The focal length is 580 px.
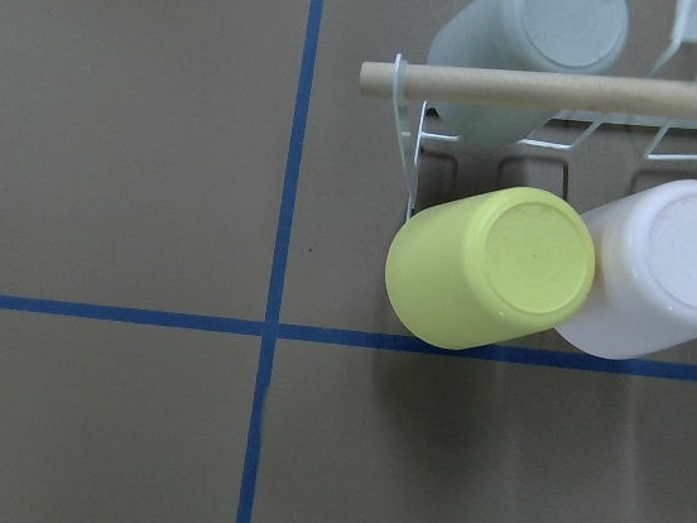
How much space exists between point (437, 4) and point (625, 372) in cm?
28.1

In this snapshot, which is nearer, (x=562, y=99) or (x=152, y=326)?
(x=562, y=99)

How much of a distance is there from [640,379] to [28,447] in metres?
0.409

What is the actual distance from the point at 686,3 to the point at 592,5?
0.116 ft

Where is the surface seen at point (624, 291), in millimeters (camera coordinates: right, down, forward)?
(104, 11, 218)

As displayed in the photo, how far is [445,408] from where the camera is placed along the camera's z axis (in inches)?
14.55

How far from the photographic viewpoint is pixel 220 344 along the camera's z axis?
1.314 ft

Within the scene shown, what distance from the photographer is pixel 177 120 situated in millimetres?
435

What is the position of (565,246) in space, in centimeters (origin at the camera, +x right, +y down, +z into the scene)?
(8.4, -0.6, 22.6)

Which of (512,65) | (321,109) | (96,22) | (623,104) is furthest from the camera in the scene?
(96,22)

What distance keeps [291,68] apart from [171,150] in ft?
0.350

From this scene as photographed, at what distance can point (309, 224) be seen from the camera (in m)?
0.405

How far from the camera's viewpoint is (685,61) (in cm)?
38.1

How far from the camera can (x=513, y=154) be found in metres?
0.389

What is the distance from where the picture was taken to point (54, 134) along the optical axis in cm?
45.0

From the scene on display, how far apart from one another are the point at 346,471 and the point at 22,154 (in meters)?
0.339

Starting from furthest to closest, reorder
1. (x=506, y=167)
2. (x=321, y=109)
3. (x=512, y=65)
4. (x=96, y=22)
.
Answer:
(x=96, y=22), (x=321, y=109), (x=506, y=167), (x=512, y=65)

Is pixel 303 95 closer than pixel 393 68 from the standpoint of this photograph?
No

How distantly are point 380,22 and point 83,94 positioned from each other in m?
0.233

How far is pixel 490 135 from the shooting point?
0.304 metres

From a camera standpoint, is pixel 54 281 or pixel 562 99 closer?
pixel 562 99

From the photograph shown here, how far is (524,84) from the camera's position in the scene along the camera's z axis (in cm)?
21.9

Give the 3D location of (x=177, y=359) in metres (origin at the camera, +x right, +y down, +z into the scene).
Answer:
(-0.117, 0.067, 0.404)
